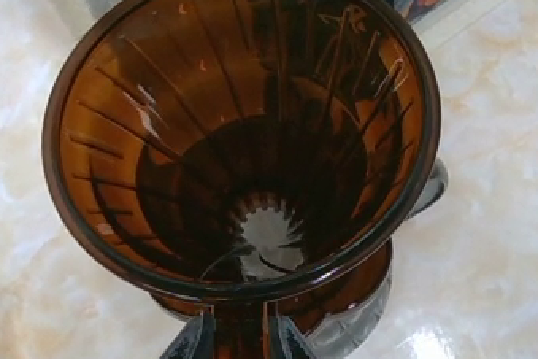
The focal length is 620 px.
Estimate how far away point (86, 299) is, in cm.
33.7
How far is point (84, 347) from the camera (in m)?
0.330
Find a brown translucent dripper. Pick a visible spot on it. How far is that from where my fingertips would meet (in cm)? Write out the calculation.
Where the fingertips would meet: at (241, 329), depth ≈ 14.9 cm
Brown translucent dripper: at (242, 137), depth ≈ 21.5 cm
Ahead = object depth − fingertip depth = 21.5 − 14.9 = 6.6 cm
Right of the fingertips ≈ -0.1 cm
Down from the fingertips ≈ -5.7 cm
Straight-line distance = √(ahead² + right² + down²) = √(6.6² + (-0.1)² + (-5.7)²) = 8.7 cm
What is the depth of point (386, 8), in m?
0.167
